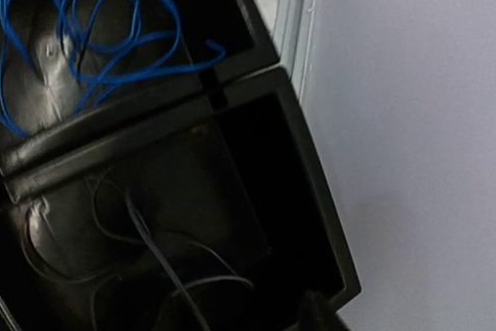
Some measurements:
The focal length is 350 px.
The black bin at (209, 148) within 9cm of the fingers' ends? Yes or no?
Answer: No.
